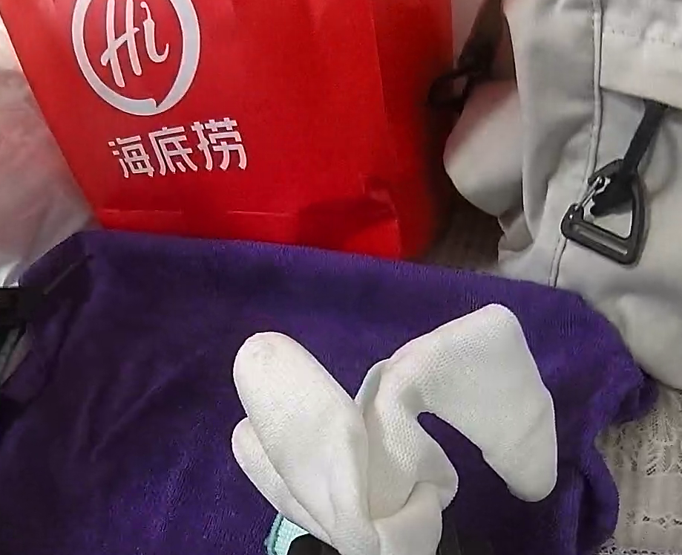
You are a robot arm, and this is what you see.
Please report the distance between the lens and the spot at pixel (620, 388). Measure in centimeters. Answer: approx. 12.9 centimeters
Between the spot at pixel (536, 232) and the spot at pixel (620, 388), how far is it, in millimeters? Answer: approx. 77 millimeters
